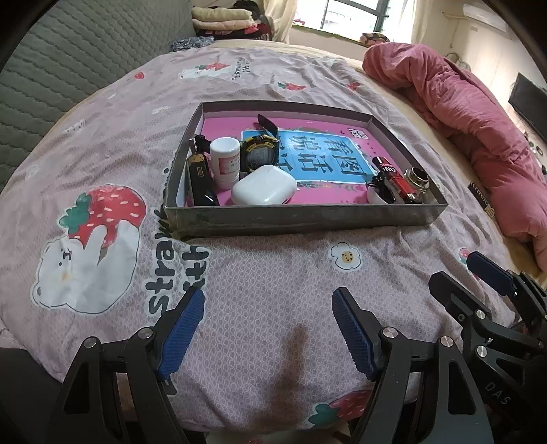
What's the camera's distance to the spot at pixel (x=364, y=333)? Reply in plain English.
Measured from the camera, the spot at pixel (x=364, y=333) is 74 millimetres away.
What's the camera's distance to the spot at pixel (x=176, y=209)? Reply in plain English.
Measured from the camera, the spot at pixel (x=176, y=209) is 146 millimetres away.
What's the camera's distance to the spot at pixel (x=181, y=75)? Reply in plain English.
Measured from the camera, the spot at pixel (x=181, y=75) is 423 millimetres away.
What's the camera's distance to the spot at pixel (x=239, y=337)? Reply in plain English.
Measured from the camera, the spot at pixel (x=239, y=337) is 135 millimetres away.
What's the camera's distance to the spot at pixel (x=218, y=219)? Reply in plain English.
Measured from the camera, the spot at pixel (x=218, y=219) is 160 millimetres away.
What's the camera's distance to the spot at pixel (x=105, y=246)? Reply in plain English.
Measured from the camera, the spot at pixel (x=105, y=246) is 149 millimetres away.
